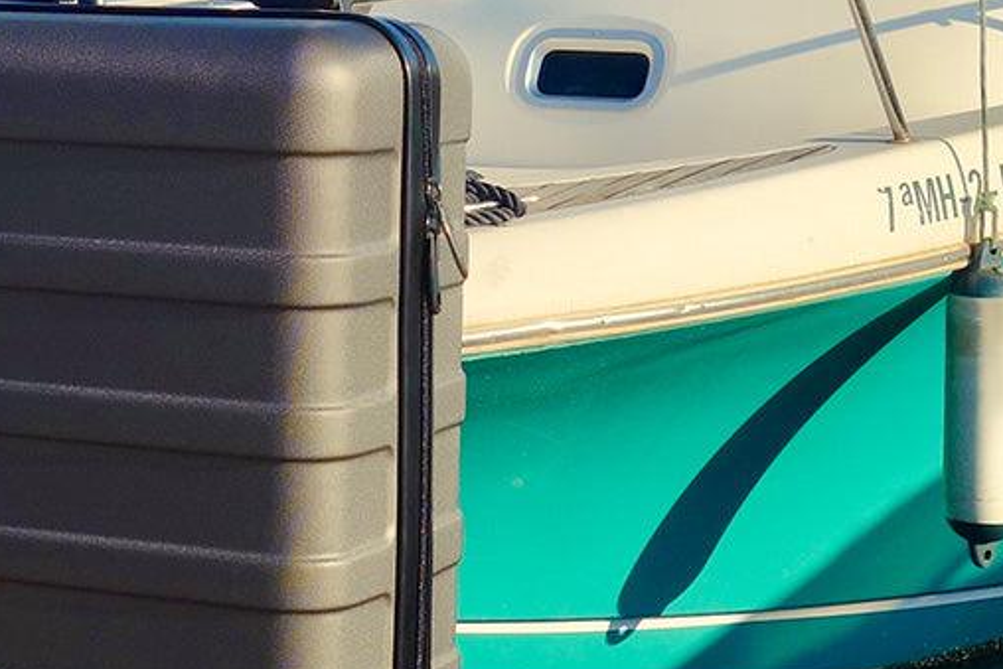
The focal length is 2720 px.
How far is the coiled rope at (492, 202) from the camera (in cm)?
569.5
